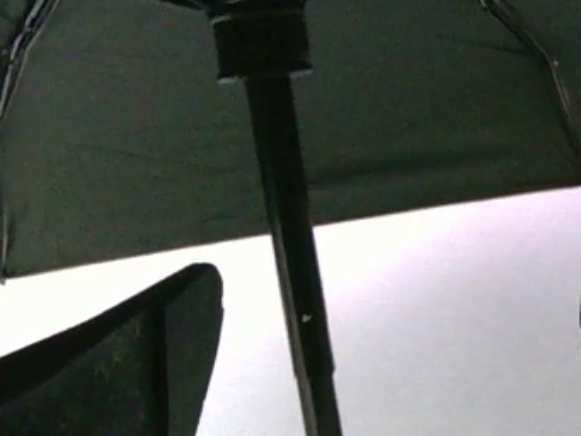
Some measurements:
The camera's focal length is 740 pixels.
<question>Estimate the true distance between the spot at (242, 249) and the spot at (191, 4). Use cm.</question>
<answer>52.9 centimeters</answer>
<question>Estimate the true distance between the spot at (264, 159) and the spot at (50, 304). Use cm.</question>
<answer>61.8 centimeters</answer>
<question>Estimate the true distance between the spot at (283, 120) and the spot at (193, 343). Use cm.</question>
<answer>6.3 centimeters</answer>
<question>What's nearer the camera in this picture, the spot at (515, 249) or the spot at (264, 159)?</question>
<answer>the spot at (264, 159)</answer>
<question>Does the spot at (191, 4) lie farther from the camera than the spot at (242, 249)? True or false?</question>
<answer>false</answer>
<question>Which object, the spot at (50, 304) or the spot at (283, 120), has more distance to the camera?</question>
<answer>the spot at (50, 304)</answer>
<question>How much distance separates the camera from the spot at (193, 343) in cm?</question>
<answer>13.9 centimeters</answer>
